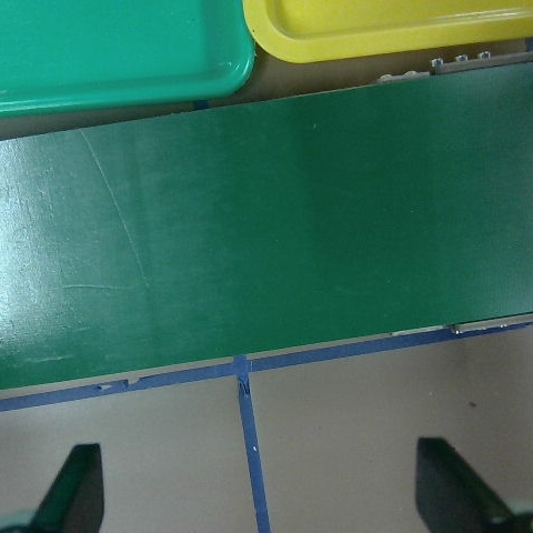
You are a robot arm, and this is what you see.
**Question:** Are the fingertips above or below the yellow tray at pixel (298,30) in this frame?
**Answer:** below

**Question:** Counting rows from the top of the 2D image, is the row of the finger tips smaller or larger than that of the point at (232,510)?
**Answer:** smaller

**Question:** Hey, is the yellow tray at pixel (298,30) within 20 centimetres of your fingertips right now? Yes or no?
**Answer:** no

